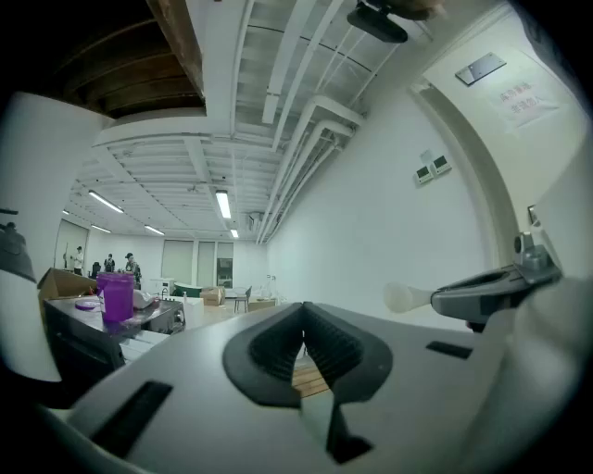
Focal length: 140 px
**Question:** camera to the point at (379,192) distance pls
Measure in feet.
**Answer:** About 2.9 ft from the camera.

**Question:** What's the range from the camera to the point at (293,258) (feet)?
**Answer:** It's roughly 8.3 ft from the lens.

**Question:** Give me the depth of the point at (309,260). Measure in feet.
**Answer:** It's 6.4 ft away.

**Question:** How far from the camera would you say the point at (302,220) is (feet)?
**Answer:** The point at (302,220) sits about 7.4 ft away.

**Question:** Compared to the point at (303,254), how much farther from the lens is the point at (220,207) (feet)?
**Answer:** 1.1 ft.

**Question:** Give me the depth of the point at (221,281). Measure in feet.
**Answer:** Somewhere near 14.1 ft.

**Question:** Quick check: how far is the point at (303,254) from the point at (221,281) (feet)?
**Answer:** That's roughly 12.3 ft.

